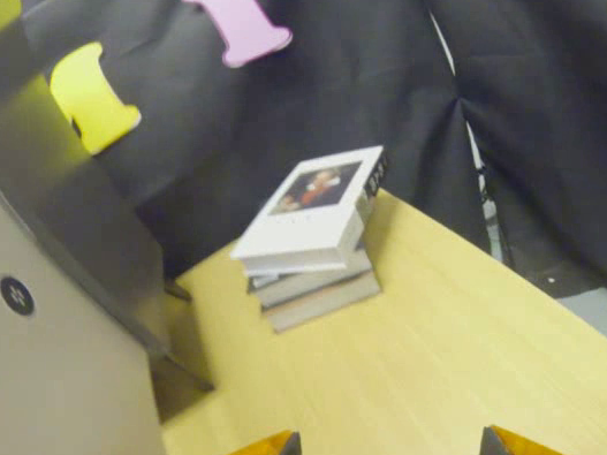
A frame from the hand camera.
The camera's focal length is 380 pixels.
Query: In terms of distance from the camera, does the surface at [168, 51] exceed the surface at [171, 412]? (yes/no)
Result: Yes.
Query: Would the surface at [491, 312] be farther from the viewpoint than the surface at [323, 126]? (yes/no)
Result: No.
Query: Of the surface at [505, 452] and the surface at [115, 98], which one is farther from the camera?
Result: The surface at [115, 98].
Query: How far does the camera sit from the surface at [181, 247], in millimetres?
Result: 806 mm.
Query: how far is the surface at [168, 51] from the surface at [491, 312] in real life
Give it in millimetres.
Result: 836 mm.
